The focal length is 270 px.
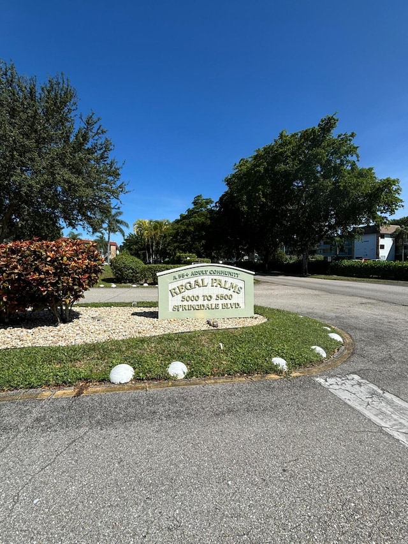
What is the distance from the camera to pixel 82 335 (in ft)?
15.0

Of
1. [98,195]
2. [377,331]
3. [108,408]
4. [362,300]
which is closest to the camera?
[108,408]

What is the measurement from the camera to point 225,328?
511 cm

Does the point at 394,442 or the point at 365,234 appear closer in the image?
the point at 394,442

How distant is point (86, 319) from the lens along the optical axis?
5691 mm

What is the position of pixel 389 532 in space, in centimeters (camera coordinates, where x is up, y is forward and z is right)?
(-138, 144, 98)

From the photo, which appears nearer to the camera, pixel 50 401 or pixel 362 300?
pixel 50 401

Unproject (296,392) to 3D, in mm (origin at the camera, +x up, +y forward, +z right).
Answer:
(-1316, 2967, 1006)

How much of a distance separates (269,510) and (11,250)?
17.3 feet

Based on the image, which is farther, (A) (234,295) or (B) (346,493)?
(A) (234,295)

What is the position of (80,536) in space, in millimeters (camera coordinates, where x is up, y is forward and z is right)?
(-1360, 1396, -634)

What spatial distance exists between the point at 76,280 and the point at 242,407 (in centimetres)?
377

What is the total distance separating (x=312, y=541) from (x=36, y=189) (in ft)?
45.8

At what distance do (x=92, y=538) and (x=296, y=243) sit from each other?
29338 mm

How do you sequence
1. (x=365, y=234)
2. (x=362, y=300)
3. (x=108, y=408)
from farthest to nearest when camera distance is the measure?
(x=365, y=234) > (x=362, y=300) > (x=108, y=408)

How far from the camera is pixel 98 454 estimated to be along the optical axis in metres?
2.00

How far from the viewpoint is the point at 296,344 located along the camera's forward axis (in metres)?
4.23

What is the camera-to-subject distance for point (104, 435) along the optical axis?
87.4 inches

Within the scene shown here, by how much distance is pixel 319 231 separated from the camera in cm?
2673

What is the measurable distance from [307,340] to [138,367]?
2.73 metres

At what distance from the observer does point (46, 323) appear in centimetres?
530

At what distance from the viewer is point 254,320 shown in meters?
5.92

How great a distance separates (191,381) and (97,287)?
10658 mm
